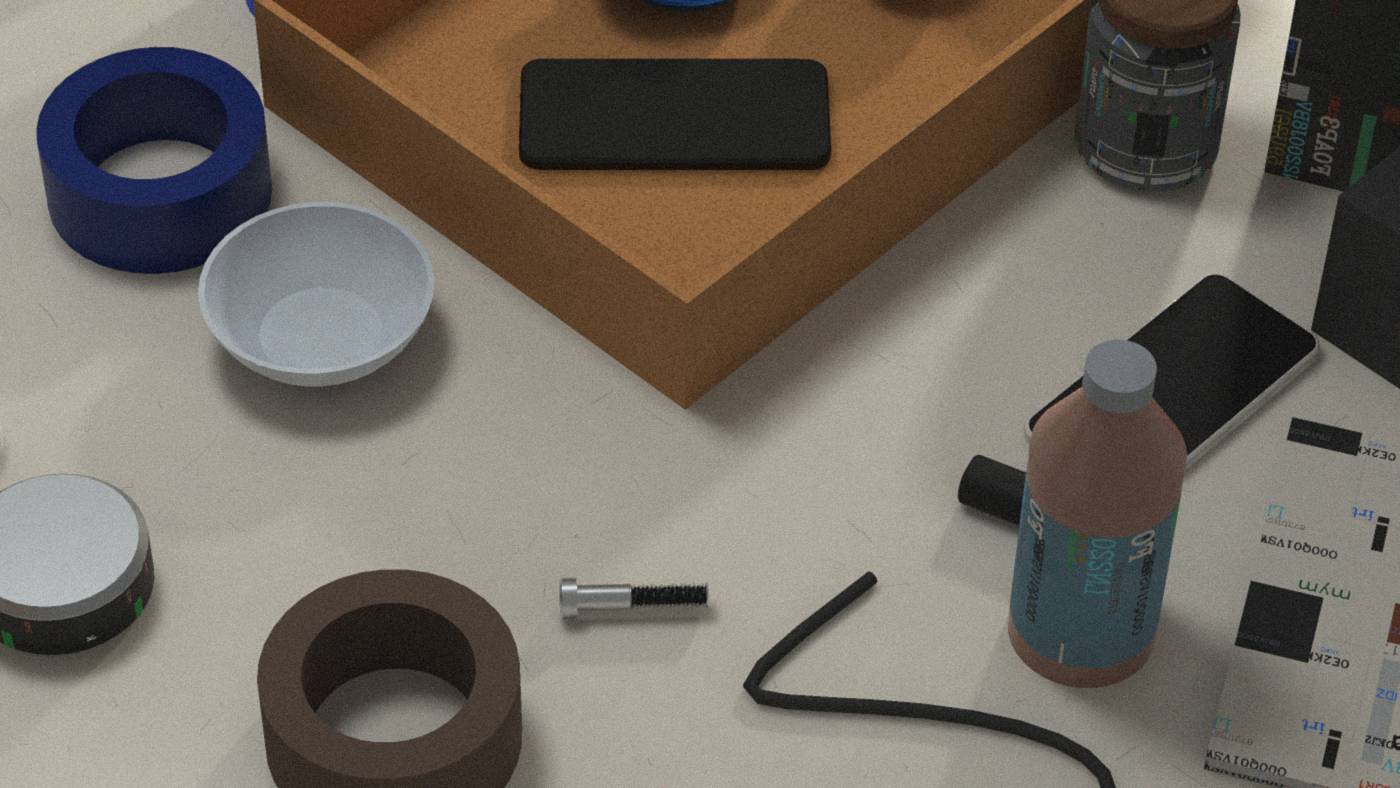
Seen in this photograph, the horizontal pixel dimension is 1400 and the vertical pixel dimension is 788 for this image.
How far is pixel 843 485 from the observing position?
172.4 cm

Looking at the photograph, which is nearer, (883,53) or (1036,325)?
(1036,325)

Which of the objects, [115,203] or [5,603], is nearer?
[5,603]

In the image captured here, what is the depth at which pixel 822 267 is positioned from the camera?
1.781 meters

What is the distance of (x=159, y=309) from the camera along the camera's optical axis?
5.880 feet

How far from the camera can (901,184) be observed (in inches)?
70.76

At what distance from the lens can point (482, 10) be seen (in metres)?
1.934

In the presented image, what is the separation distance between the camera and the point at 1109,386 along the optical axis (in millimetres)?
1527

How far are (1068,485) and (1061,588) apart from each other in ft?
0.210

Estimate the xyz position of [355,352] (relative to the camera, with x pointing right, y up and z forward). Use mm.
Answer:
(-167, 20, 1770)

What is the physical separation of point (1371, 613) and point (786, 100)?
1.383ft

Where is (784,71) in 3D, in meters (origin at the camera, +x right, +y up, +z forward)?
(0.044, 0.167, 1.894)

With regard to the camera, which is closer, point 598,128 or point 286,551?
point 286,551

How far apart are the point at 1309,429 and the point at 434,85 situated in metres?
0.489

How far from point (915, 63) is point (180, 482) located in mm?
459

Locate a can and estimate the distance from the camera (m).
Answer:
[70, 564], 1.641 m

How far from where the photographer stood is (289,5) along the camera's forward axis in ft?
6.063

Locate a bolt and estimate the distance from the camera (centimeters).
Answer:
(625, 596), 166.0 centimeters

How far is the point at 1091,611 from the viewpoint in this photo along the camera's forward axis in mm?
1605
